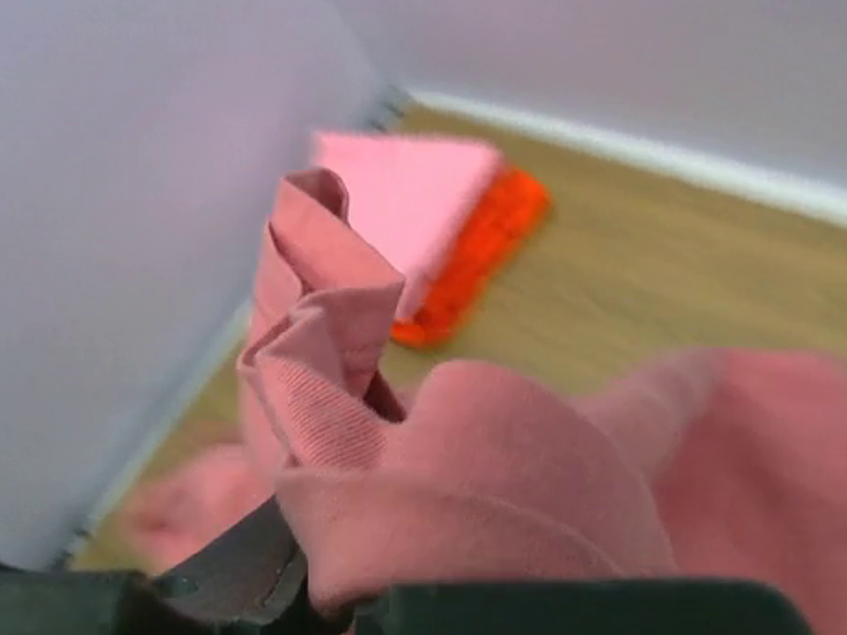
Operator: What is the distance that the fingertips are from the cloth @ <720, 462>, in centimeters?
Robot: 43.8 cm in a straight line.
